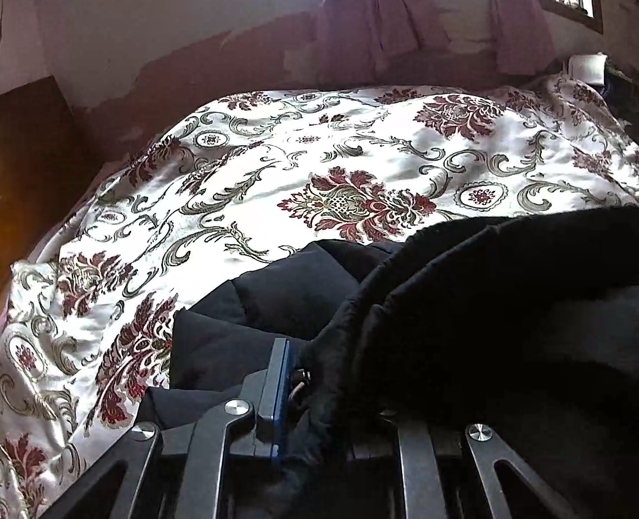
Question: What depth does the camera see the spot at pixel (149, 126) at?
Answer: 106.4 cm

Question: Please tell me the depth of the spot at pixel (324, 351) as seen from the camera.
Answer: 10.4 cm

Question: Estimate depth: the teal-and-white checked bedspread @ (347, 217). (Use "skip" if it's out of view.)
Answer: skip

Question: Check whether the camera can see a white bedspread. Answer yes or no.
Answer: yes

